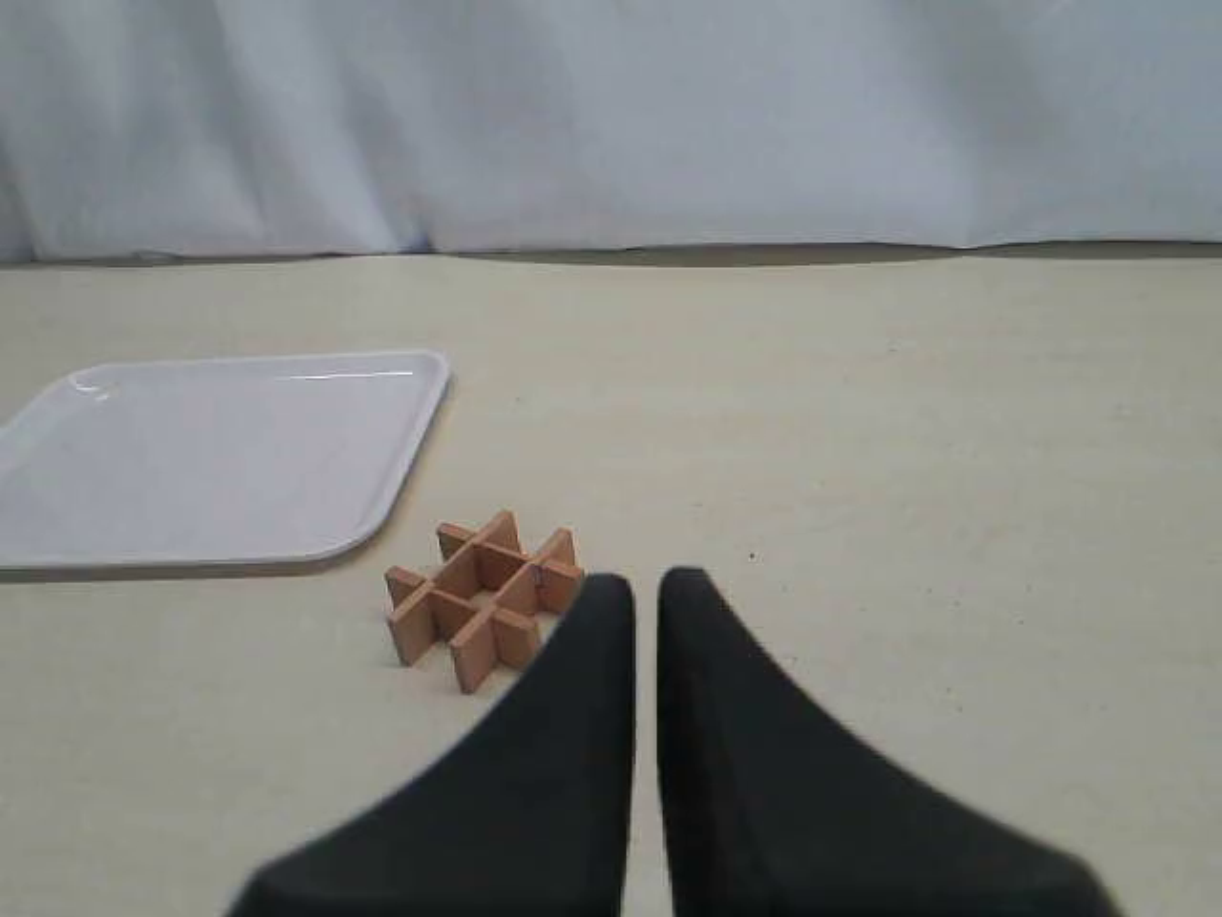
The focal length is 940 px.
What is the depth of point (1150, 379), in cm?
51.0
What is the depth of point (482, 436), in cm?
52.5
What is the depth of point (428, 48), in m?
0.665
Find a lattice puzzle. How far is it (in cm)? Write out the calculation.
Location: (489, 631)
Endpoints: (389, 628), (581, 570)
Apparent size = √((581 − 389)² + (628 − 570)²) = 201 px
Real size ≈ 8.1 cm
Depth = focal length × real size ÷ apparent size = 940 × 8.1 ÷ 201 = 37.9 cm
